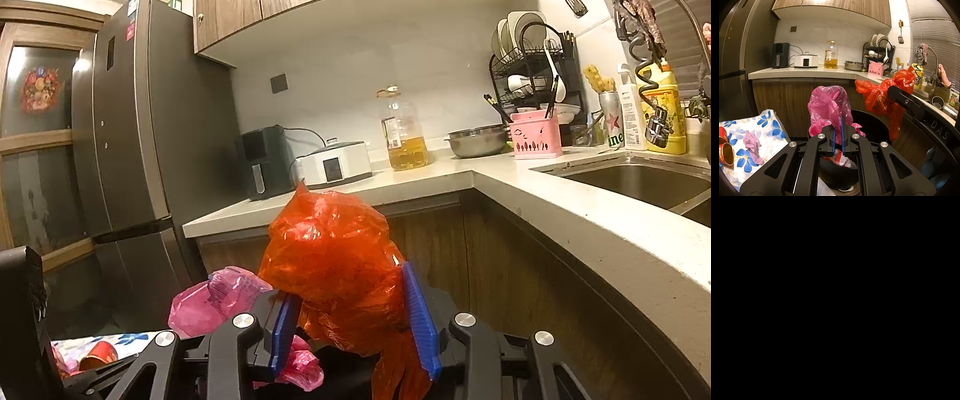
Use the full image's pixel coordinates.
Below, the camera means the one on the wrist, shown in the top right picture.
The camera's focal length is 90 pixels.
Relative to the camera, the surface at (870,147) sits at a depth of 6.0 cm.
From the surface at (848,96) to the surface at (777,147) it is 69.5 cm.
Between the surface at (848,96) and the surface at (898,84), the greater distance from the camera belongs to the surface at (848,96).
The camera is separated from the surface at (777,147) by 19.6 cm.
